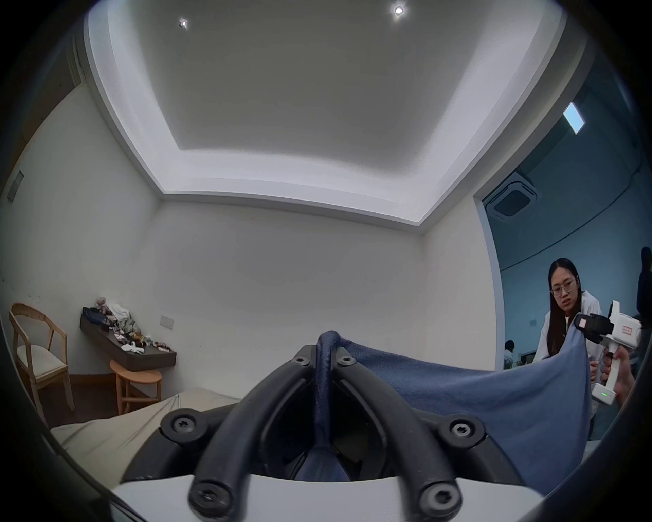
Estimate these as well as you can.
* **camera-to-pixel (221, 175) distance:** 6.2 ft.
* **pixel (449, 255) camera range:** 4.9 ft.
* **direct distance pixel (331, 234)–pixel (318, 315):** 2.6 ft.
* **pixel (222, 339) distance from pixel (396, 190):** 7.2 ft.
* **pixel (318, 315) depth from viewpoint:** 5.2 ft.
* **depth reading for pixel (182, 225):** 5.7 ft.
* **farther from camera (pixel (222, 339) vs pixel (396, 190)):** Pixel (396, 190).
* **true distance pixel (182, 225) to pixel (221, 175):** 2.3 ft.
